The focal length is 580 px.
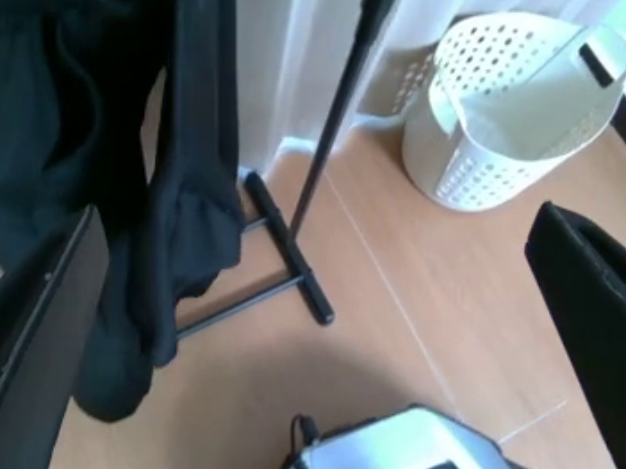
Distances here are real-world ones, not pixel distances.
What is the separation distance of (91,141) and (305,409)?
1.001 meters

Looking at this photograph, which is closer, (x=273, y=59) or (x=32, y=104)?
(x=32, y=104)

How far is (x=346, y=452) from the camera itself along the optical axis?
1.007m

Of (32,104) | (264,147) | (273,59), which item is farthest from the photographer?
(264,147)

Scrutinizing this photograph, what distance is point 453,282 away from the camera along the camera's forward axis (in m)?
1.433

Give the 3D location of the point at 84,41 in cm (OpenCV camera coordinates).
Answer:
(-13.1, -11.0, 32.8)

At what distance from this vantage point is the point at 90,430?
3.841ft

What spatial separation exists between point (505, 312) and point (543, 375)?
0.165m

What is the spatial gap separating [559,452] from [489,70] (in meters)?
0.916

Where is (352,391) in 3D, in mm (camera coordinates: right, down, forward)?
(84, 346, 1290)

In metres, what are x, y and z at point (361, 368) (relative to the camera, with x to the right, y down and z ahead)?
(0.105, 0.299, 1.312)

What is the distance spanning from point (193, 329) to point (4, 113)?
1.025m

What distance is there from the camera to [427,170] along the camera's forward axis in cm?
139.9

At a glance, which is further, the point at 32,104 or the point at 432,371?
the point at 432,371

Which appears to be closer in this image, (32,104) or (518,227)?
(32,104)

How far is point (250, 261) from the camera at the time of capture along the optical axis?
1.355 m

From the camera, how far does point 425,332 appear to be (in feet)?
4.506

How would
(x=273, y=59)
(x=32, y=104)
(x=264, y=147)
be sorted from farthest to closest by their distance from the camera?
(x=264, y=147) > (x=273, y=59) > (x=32, y=104)

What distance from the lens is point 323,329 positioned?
1.328 m

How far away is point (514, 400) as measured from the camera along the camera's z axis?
1355 millimetres

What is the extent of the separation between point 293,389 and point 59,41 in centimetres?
105.4

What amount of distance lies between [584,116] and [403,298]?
1.900 ft

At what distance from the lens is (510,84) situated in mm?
1516
